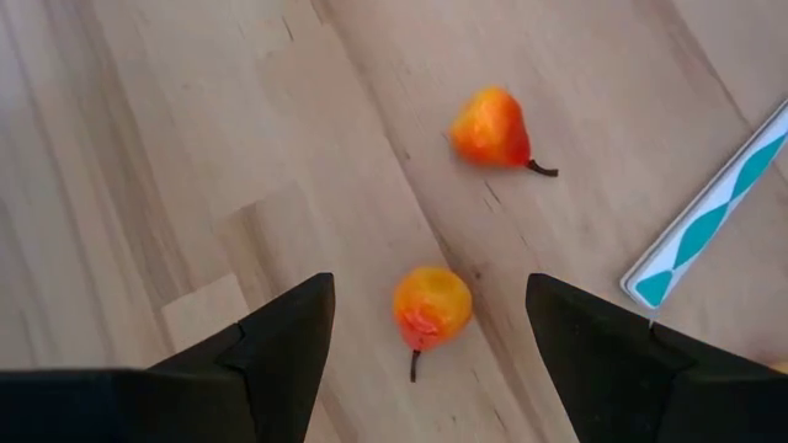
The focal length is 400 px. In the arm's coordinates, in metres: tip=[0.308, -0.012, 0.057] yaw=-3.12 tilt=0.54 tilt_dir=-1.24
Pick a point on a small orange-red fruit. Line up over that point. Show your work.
Small orange-red fruit: at (430, 307)
Spot straight below the gripper: (445, 293)
Gap right in the picture ≈ -0.006 m
Gap up in the picture ≈ -0.005 m
Picture right, in the arm's axes = (cos(yaw), sin(yaw)) = (cos(-3.12), sin(-3.12)) = (-1.000, -0.022)
Picture up, in the arm's axes = (-sin(yaw), cos(yaw)) = (0.022, -1.000)
Move = gap right × picture right + gap up × picture up = -0.006 × (-1.000, -0.022) + (-0.005) × (0.022, -1.000) = (0.006, 0.005) m
Target = tip + move = (0.308, -0.012) + (0.006, 0.005) = (0.314, -0.007) m
Distance to move = √(0.006² + 0.005²) = 0.008 m
Already lined up (within 0.02 m)? 0.008 < 0.02, so yes
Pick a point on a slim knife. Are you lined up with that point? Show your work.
Slim knife: at (712, 211)
Spot straight below the gripper: (445, 293)
Gap right in the picture ≈ 0.103 m
Gap up in the picture ≈ 0.032 m
Picture right, in the arm's axes = (cos(yaw), sin(yaw)) = (cos(-3.12), sin(-3.12)) = (-1.000, -0.022)
Picture up, in the arm's axes = (-sin(yaw), cos(yaw)) = (0.022, -1.000)
Move = gap right × picture right + gap up × picture up = 0.103 × (-1.000, -0.022) + 0.032 × (0.022, -1.000) = (-0.102, -0.034) m
Target = tip + move = (0.308, -0.012) + (-0.102, -0.034) = (0.206, -0.046) m
Distance to move = √((-0.102)² + (-0.034)²) = 0.108 m
Lined up (within 0.02 m)? 0.108 ≥ 0.02, so no
